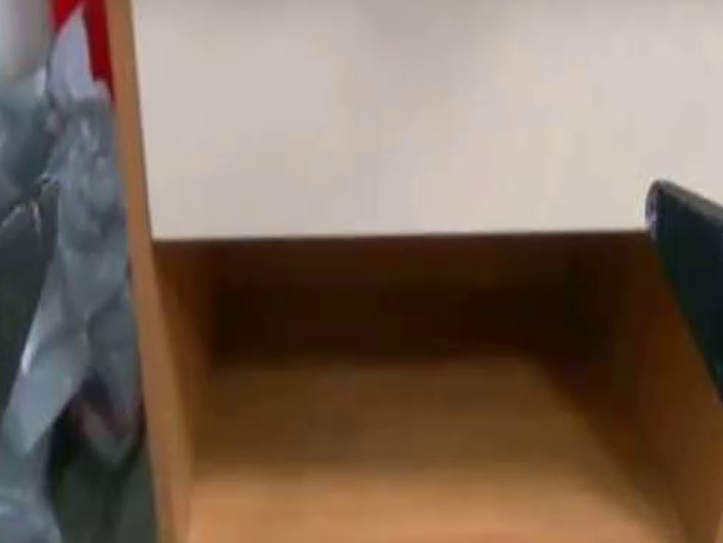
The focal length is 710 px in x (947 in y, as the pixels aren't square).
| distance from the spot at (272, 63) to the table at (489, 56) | 11.0 cm |
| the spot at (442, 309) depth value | 74.9 cm |
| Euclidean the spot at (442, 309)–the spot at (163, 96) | 44.1 cm |
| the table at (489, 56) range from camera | 36.6 cm |
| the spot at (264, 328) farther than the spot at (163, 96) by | 35.4 cm |
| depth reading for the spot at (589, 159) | 39.6 cm |
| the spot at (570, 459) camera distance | 61.0 cm |
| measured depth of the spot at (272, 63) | 35.7 cm |
